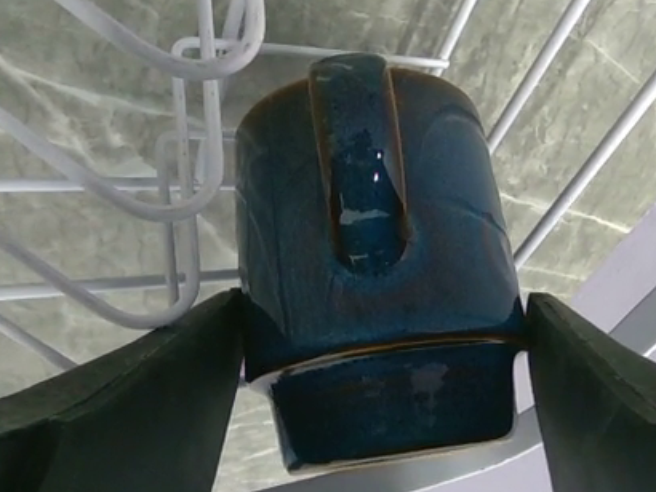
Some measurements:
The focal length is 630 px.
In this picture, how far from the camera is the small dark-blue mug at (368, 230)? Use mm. 117
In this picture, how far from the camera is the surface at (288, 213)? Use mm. 124
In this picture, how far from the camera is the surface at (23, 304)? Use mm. 241
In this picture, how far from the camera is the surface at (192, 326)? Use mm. 119
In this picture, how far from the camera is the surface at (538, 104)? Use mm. 239
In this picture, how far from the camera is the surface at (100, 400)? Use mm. 86
